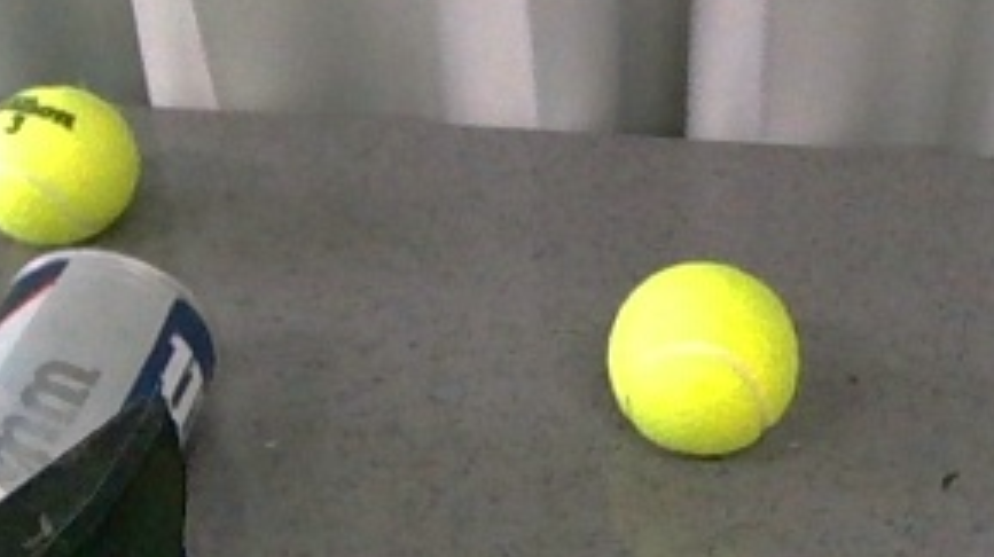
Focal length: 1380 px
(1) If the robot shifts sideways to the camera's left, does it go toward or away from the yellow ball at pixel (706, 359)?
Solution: Away from.
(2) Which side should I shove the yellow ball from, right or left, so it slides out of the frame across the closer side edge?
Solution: Left.
